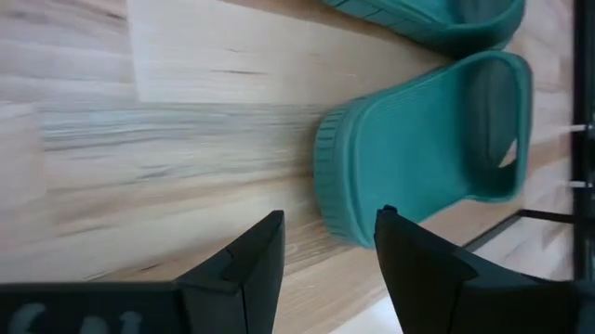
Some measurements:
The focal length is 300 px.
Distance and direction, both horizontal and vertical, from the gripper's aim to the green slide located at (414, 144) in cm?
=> 5.9cm right, then 0.7cm up
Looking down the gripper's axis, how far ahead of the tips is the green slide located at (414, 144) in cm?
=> 8.2cm
